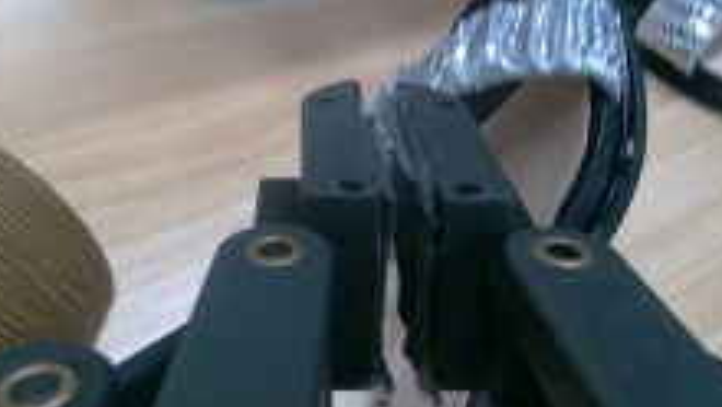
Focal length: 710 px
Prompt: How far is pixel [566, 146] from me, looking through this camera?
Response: 17.1 cm

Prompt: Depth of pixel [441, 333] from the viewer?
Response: 8.9 cm

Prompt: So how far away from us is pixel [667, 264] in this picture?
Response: 27.0 cm

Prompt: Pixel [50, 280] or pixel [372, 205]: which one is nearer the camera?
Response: pixel [372, 205]

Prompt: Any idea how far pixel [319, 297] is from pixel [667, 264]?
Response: 23.1 cm

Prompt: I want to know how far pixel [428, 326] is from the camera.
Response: 9.0 cm

